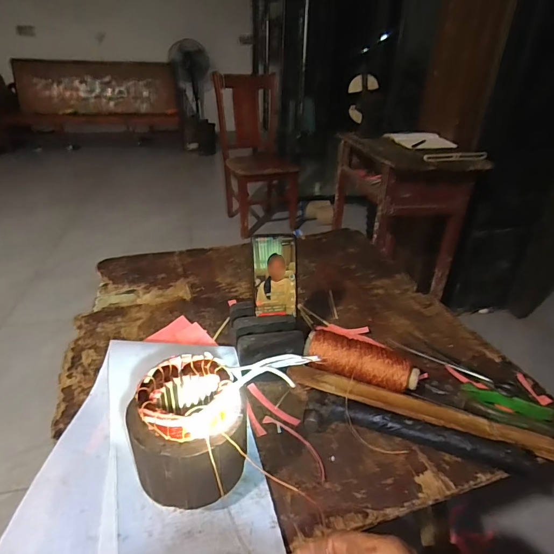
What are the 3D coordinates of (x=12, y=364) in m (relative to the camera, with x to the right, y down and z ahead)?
(-0.978, 0.325, 1.427)

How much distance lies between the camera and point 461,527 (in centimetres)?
106.7

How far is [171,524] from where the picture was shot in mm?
424

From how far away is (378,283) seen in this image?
2.859 feet

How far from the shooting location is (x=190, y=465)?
373mm

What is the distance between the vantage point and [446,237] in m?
1.554

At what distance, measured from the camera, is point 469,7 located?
4.623 ft

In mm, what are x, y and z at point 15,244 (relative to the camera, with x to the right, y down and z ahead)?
(-1456, -181, 2151)

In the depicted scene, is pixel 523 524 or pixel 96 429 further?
pixel 523 524

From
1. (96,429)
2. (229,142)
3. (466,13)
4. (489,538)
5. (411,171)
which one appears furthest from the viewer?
(229,142)

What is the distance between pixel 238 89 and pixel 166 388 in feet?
7.741

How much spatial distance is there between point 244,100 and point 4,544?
2.537 metres

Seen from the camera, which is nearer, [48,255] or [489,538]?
[489,538]

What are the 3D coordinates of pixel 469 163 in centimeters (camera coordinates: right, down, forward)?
(62.7, -36.8, 125.6)

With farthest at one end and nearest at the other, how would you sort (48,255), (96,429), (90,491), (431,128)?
(48,255) → (431,128) → (96,429) → (90,491)

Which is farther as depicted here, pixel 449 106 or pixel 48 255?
pixel 48 255

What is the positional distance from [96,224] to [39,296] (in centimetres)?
75.3

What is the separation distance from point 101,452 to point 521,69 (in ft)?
5.472

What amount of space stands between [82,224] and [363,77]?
1.835 meters

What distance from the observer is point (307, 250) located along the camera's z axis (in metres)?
0.967

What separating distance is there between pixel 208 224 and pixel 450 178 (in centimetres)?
164.8

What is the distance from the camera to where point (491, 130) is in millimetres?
1494

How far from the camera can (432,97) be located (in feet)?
5.208
